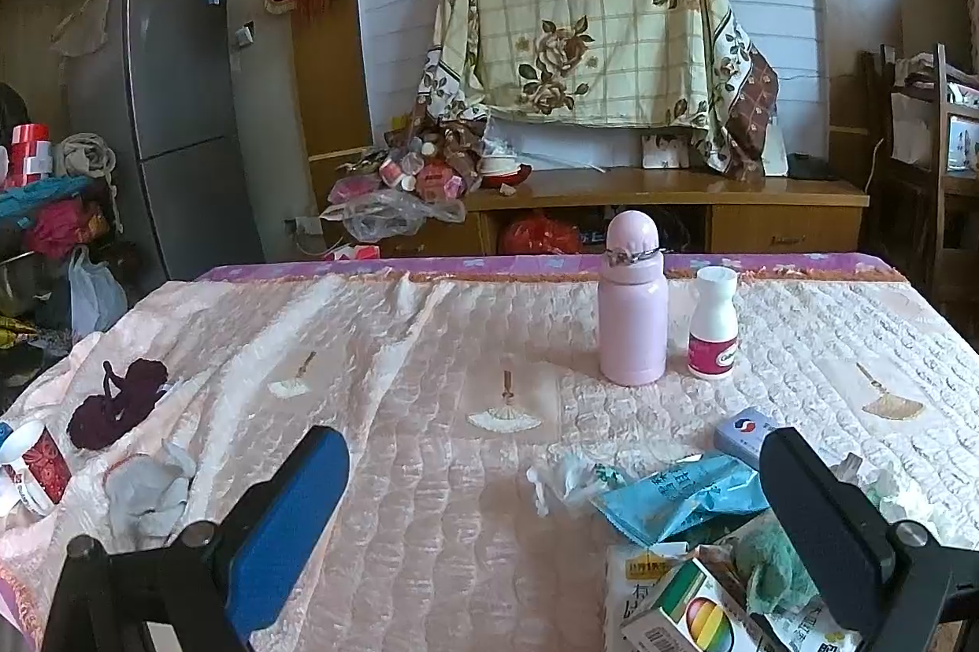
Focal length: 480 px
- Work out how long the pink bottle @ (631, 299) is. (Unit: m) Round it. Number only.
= 0.17
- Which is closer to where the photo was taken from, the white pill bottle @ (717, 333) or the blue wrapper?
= blue wrapper
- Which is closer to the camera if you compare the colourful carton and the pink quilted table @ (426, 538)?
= colourful carton
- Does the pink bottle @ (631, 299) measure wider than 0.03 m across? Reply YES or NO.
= YES.
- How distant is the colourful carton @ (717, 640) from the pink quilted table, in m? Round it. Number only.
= 0.23
